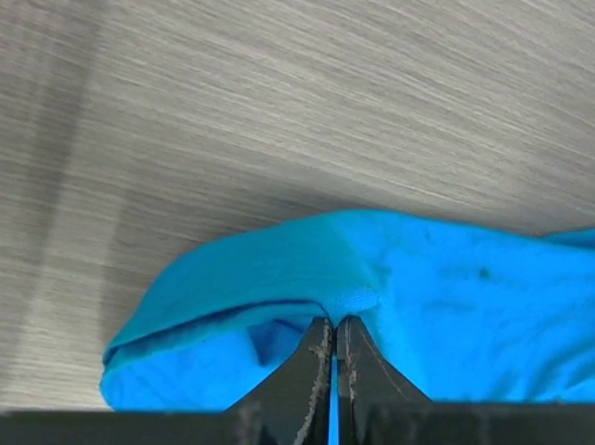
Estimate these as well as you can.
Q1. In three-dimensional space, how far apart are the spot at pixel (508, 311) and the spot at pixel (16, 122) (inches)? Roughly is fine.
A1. Around 12 in.

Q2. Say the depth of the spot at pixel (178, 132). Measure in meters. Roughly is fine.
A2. Looks like 0.32 m.

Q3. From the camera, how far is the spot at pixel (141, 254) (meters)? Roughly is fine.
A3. That's 0.32 m.

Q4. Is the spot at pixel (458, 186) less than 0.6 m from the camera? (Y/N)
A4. Y

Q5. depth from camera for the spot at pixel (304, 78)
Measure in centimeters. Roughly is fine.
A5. That's 34 cm.

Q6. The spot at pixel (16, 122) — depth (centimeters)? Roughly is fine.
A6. Depth: 30 cm.

